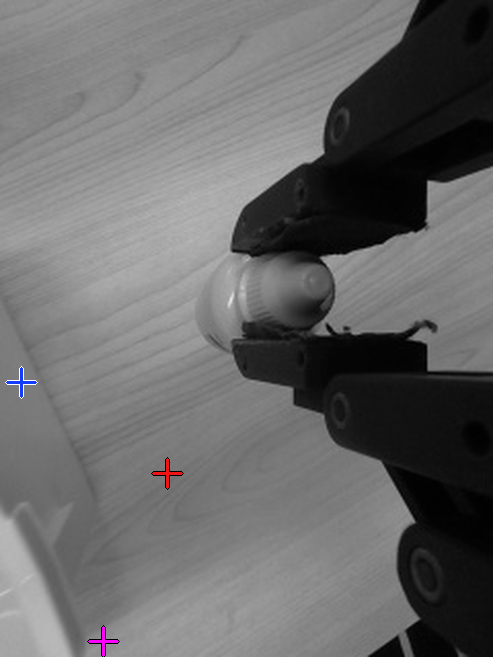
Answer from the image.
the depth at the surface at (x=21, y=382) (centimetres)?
19.1 cm.
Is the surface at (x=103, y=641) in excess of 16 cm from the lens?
Yep.
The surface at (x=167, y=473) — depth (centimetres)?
23.4 cm.
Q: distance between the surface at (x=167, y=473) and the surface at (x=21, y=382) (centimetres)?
8.8 cm.
